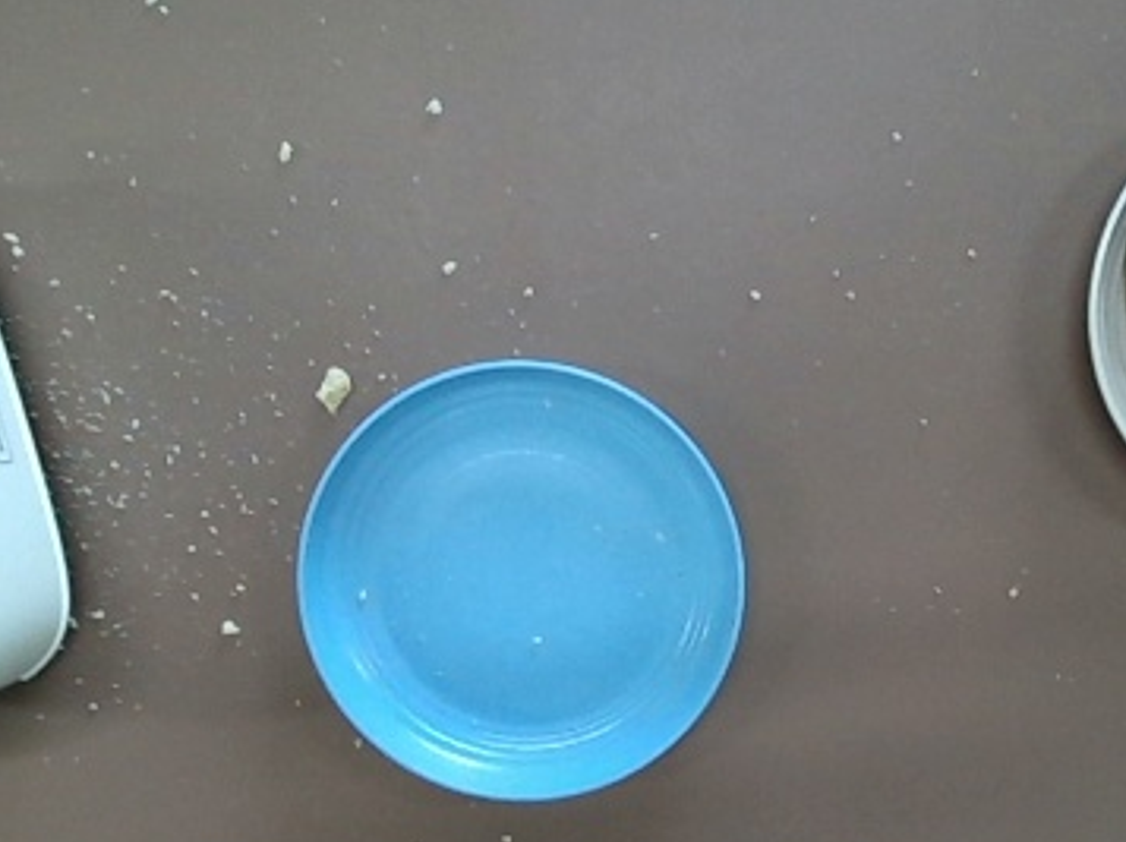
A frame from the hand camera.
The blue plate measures 0.199 metres across.
